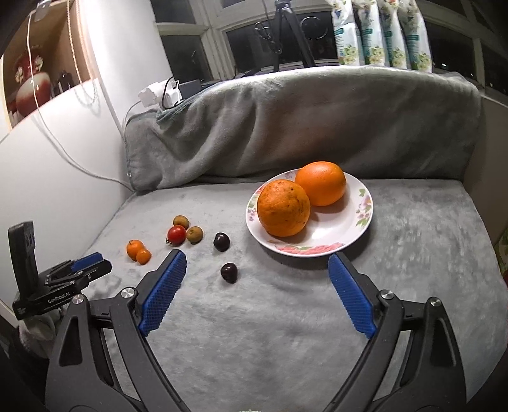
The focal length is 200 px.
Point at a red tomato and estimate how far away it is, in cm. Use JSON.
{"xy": [176, 234], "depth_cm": 29.8}
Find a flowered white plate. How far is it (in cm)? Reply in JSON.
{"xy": [359, 228], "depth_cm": 21.0}
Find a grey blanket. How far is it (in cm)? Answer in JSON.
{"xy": [286, 126], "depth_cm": 30.2}
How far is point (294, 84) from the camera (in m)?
0.259
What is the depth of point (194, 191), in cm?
42.4
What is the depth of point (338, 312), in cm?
16.3
